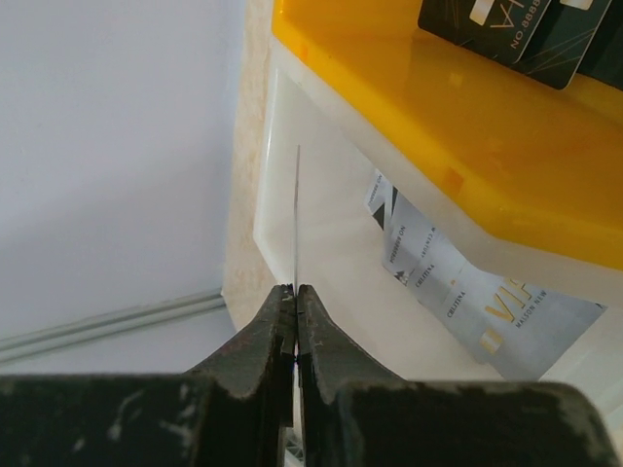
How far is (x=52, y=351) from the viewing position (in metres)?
0.667

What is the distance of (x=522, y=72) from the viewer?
0.150 metres

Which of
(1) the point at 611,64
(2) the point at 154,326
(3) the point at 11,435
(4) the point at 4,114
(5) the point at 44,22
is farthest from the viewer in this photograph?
(2) the point at 154,326

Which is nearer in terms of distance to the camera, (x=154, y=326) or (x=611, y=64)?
(x=611, y=64)

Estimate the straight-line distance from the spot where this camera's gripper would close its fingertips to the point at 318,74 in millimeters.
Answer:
80

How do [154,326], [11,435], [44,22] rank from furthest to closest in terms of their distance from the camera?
1. [154,326]
2. [44,22]
3. [11,435]

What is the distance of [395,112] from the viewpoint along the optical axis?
120 mm

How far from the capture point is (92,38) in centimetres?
40.0

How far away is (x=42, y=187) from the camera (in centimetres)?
48.7

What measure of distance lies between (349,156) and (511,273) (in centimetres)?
14.8

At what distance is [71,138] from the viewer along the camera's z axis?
18.10 inches

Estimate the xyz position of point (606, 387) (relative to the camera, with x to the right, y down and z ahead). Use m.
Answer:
(0.086, 0.045, 0.122)

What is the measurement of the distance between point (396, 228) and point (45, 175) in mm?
437

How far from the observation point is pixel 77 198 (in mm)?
518

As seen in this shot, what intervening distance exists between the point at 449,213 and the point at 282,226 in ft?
0.489

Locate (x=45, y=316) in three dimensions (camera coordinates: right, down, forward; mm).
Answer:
(-413, 129, 641)

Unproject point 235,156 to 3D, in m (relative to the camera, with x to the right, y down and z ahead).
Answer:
(-0.099, -0.100, 0.543)

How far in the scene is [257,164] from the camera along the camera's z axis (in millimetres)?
471

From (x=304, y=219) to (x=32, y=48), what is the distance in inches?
12.94

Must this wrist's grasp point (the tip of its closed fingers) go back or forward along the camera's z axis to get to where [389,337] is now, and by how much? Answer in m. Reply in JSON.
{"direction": "forward", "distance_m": 0.059}

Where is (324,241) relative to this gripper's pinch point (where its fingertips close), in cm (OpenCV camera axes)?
(1.4, -1.6, 10.7)

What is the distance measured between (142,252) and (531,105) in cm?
59.6

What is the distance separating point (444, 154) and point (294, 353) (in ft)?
0.197

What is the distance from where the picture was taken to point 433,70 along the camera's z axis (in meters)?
0.146

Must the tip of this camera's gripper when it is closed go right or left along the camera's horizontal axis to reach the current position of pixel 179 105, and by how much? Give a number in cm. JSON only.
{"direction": "left", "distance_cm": 14.7}

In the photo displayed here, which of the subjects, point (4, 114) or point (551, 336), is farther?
point (4, 114)

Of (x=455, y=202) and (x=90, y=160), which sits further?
(x=90, y=160)
